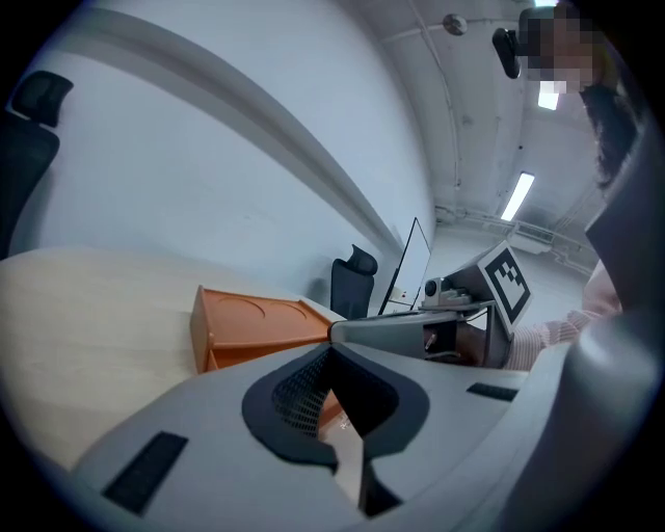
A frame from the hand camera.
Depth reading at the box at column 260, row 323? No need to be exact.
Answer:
Approximately 23cm
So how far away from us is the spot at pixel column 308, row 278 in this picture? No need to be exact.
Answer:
Approximately 109cm
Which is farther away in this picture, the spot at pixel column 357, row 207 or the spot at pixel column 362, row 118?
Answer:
The spot at pixel column 357, row 207
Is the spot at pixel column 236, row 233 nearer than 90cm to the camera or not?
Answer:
Yes
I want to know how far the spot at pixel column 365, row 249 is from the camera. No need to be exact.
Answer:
Approximately 153cm
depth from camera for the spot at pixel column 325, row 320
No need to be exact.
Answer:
Approximately 34cm
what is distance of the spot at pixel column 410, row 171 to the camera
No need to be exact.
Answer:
Approximately 156cm
